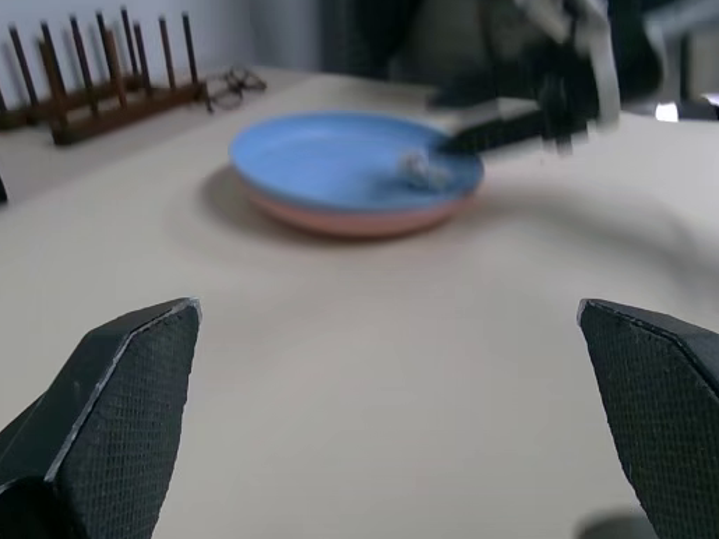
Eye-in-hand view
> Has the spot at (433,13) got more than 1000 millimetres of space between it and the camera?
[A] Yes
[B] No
B
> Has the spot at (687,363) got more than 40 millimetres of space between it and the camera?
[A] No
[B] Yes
B
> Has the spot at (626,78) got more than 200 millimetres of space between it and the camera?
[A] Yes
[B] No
A
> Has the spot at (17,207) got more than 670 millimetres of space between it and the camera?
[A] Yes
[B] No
B
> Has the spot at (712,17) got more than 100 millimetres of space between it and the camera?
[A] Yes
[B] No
A
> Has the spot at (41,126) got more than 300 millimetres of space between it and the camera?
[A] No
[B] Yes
B
